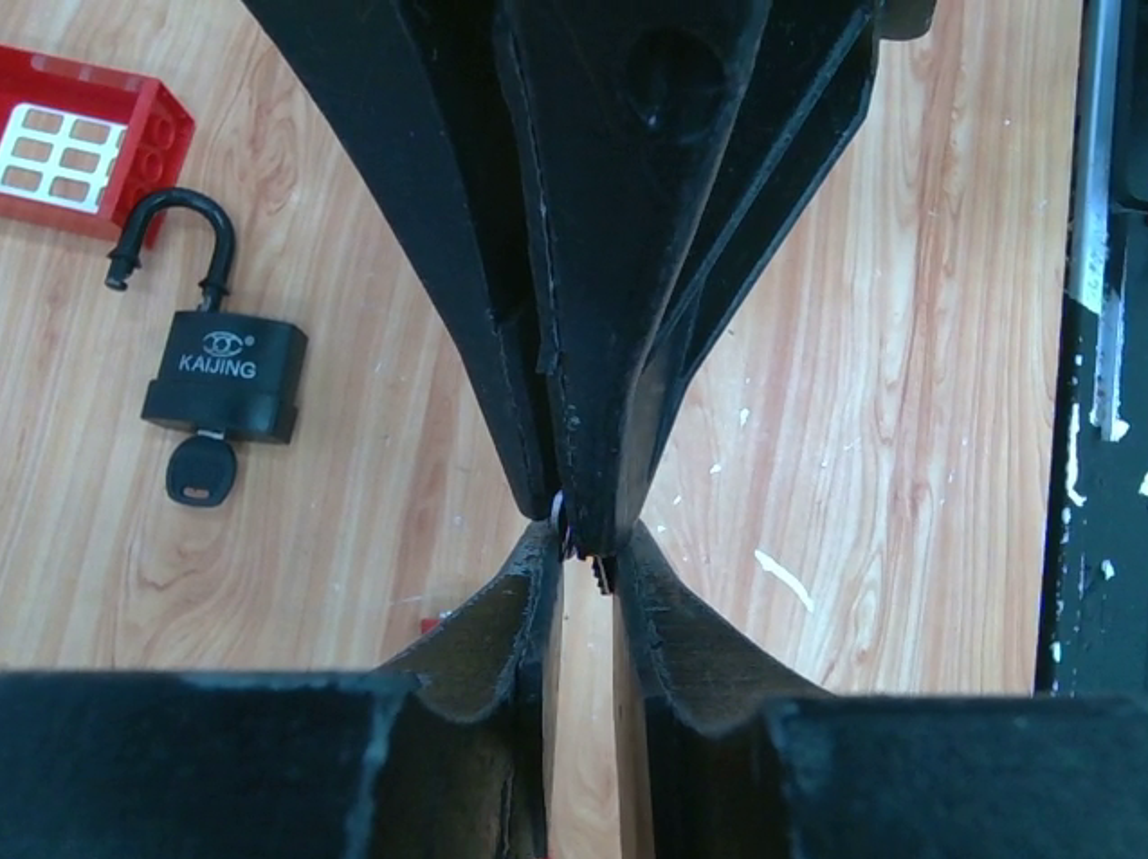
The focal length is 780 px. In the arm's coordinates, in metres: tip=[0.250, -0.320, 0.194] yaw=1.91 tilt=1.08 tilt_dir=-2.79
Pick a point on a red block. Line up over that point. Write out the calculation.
Red block: pixel (40, 139)
Spot straight below the gripper: (590, 530)
Offset right in the image ≈ -0.253 m
Offset up in the image ≈ 0.182 m
Image right, in the arm's axes = (cos(yaw), sin(yaw)) = (cos(1.91), sin(1.91)) = (-0.333, 0.943)
Image up, in the arm's axes = (-sin(yaw), cos(yaw)) = (-0.943, -0.333)
Move = offset right × image right + offset up × image up = -0.253 × (-0.333, 0.943) + 0.182 × (-0.943, -0.333) = (-0.087, -0.299) m
New position = tip + move = (0.250, -0.320) + (-0.087, -0.299) = (0.163, -0.619) m
Length of the move = √((-0.087)² + (-0.299)²) = 0.311 m
Lined up already (within 0.02 m)? 0.311 ≥ 0.02, so no
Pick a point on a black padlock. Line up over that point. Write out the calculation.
Black padlock: pixel (220, 395)
Spot straight below the gripper: (590, 530)
Offset right in the image ≈ -0.149 m
Offset up in the image ≈ 0.061 m
Image right, in the arm's axes = (cos(yaw), sin(yaw)) = (cos(1.91), sin(1.91)) = (-0.333, 0.943)
Image up, in the arm's axes = (-sin(yaw), cos(yaw)) = (-0.943, -0.333)
Move = offset right × image right + offset up × image up = -0.149 × (-0.333, 0.943) + 0.061 × (-0.943, -0.333) = (-0.008, -0.161) m
New position = tip + move = (0.250, -0.320) + (-0.008, -0.161) = (0.242, -0.481) m
Length of the move = √((-0.008)² + (-0.161)²) = 0.161 m
Lined up already (within 0.02 m)? 0.161 ≥ 0.02, so no
